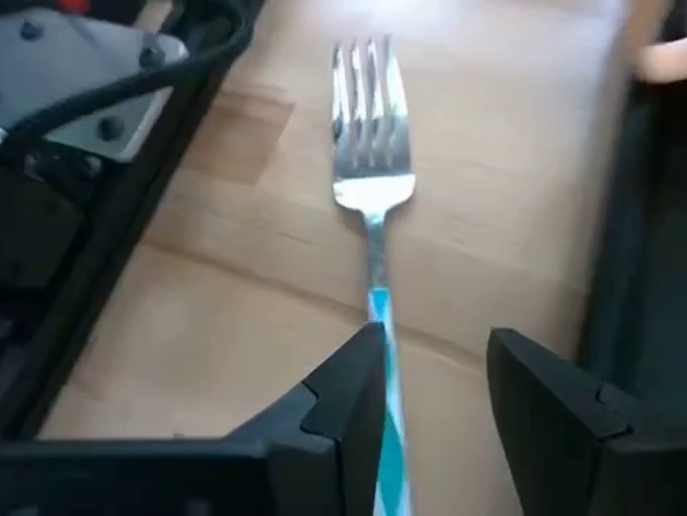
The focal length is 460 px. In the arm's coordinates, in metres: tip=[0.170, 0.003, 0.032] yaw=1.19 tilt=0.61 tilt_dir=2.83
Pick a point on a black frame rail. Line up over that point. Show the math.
Black frame rail: at (103, 187)
Going straight down, the gripper lands at: (433, 354)
Offset right in the image ≈ -0.114 m
Offset up in the image ≈ 0.058 m
Image right, in the arm's axes = (cos(yaw), sin(yaw)) = (cos(1.19), sin(1.19)) = (0.372, 0.928)
Image up, in the arm's axes = (-sin(yaw), cos(yaw)) = (-0.928, 0.372)
Move = offset right * image right + offset up * image up = -0.114 * (0.372, 0.928) + 0.058 * (-0.928, 0.372) = (-0.096, -0.084) m
Target = tip + move = (0.170, 0.003) + (-0.096, -0.084) = (0.074, -0.081) m
Length of the move = sqrt((-0.096)^2 + (-0.084)^2) = 0.128 m
Lined up to begin with (within 0.02 m)? 0.128 >= 0.02, so no
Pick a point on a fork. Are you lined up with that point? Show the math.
Fork: at (368, 158)
Going straight down, the gripper lands at: (433, 354)
Offset right in the image ≈ -0.022 m
Offset up in the image ≈ 0.072 m
Image right, in the arm's axes = (cos(yaw), sin(yaw)) = (cos(1.19), sin(1.19)) = (0.372, 0.928)
Image up, in the arm's axes = (-sin(yaw), cos(yaw)) = (-0.928, 0.372)
Move = offset right * image right + offset up * image up = -0.022 * (0.372, 0.928) + 0.072 * (-0.928, 0.372) = (-0.075, 0.006) m
Target = tip + move = (0.170, 0.003) + (-0.075, 0.006) = (0.095, 0.009) m
Length of the move = sqrt((-0.075)^2 + 0.006^2) = 0.075 m
Lined up (within 0.02 m)? 0.075 >= 0.02, so no
